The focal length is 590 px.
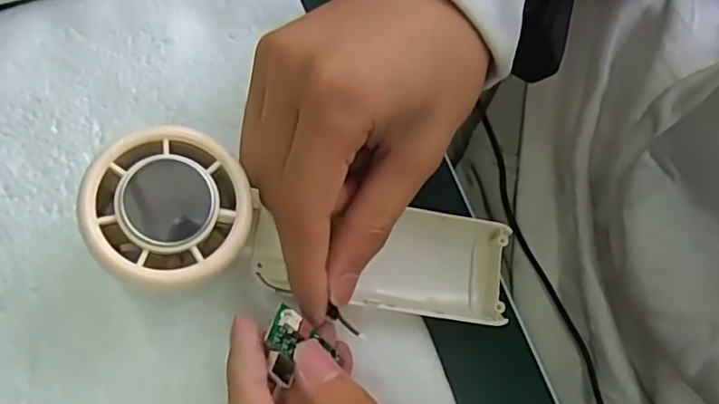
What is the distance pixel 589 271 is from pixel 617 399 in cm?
8.4

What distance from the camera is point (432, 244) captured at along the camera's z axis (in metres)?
0.254

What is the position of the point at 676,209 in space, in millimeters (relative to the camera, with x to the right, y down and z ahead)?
(154, 4, 288)

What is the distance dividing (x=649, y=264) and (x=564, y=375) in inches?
5.03

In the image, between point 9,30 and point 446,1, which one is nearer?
point 446,1

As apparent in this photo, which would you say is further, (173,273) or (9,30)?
(9,30)

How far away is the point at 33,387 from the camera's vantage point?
0.235 meters

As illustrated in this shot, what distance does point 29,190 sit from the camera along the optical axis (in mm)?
256

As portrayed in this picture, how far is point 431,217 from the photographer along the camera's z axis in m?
0.250

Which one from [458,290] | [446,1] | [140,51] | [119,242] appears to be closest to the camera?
[119,242]

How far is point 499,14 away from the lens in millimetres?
222

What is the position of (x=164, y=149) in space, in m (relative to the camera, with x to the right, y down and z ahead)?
(-0.066, -0.018, 0.201)

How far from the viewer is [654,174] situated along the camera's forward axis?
29.7 cm

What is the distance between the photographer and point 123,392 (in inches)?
9.26

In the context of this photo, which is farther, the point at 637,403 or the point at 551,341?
the point at 551,341

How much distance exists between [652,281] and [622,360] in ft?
0.279

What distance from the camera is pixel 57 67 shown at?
0.887 ft

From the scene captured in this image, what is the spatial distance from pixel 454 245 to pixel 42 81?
7.83 inches

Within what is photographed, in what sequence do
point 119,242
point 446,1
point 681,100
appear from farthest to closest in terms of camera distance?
point 681,100
point 446,1
point 119,242

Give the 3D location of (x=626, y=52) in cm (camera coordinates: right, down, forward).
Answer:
(16.6, -9.3, 36.9)

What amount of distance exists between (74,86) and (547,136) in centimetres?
27.8

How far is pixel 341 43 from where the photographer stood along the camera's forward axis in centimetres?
19.2
